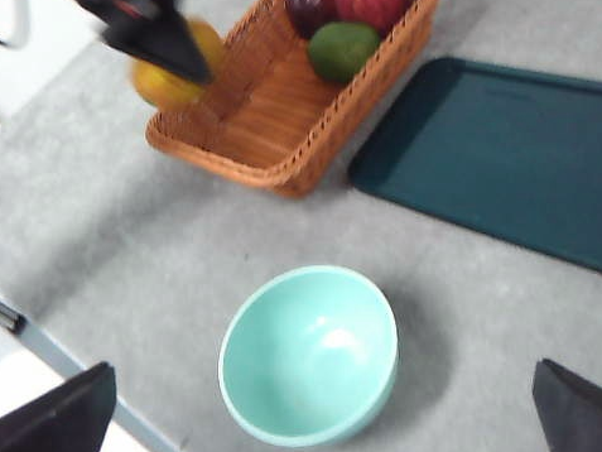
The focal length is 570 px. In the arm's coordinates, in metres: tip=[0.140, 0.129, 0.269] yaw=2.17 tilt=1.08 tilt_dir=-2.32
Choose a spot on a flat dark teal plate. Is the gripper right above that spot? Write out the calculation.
Flat dark teal plate: at (542, 155)
Spot straight below the gripper: below the picture
Offset right in the picture ≈ 0.085 m
Offset up in the picture ≈ 0.271 m
Picture right, in the arm's axes = (cos(yaw), sin(yaw)) = (cos(2.17), sin(2.17)) = (-0.564, 0.826)
Picture up, in the arm's axes = (-sin(yaw), cos(yaw)) = (-0.826, -0.564)
Move = offset right × picture right + offset up × picture up = 0.085 × (-0.564, 0.826) + 0.271 × (-0.826, -0.564) = (-0.272, -0.083) m
Target = tip + move = (0.140, 0.129) + (-0.272, -0.083) = (-0.132, 0.046) m
Distance to move = √((-0.272)² + (-0.083)²) = 0.284 m
Lined up (within 0.02 m)? 0.284 ≥ 0.02, so no
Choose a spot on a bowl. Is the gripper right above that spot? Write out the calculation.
Bowl: at (308, 345)
Spot straight below the gripper: below the picture
Offset right in the picture ≈ -0.110 m
Offset up in the picture ≈ 0.148 m
Picture right, in the arm's axes = (cos(yaw), sin(yaw)) = (cos(2.17), sin(2.17)) = (-0.564, 0.826)
Picture up, in the arm's axes = (-sin(yaw), cos(yaw)) = (-0.826, -0.564)
Move = offset right × picture right + offset up × picture up = -0.110 × (-0.564, 0.826) + 0.148 × (-0.826, -0.564) = (-0.060, -0.174) m
Target = tip + move = (0.140, 0.129) + (-0.060, -0.174) = (0.080, -0.045) m
Distance to move = √((-0.060)² + (-0.174)²) = 0.184 m
Lined up (within 0.02 m)? 0.184 ≥ 0.02, so no
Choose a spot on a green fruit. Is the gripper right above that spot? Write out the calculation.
Green fruit: at (342, 47)
Spot straight below the gripper: below the picture
Offset right in the picture ≈ -0.052 m
Offset up in the picture ≈ 0.400 m
Picture right, in the arm's axes = (cos(yaw), sin(yaw)) = (cos(2.17), sin(2.17)) = (-0.564, 0.826)
Picture up, in the arm's axes = (-sin(yaw), cos(yaw)) = (-0.826, -0.564)
Move = offset right × picture right + offset up × picture up = -0.052 × (-0.564, 0.826) + 0.400 × (-0.826, -0.564) = (-0.301, -0.269) m
Target = tip + move = (0.140, 0.129) + (-0.301, -0.269) = (-0.161, -0.140) m
Distance to move = √((-0.301)² + (-0.269)²) = 0.404 m
Lined up (within 0.02 m)? 0.404 ≥ 0.02, so no
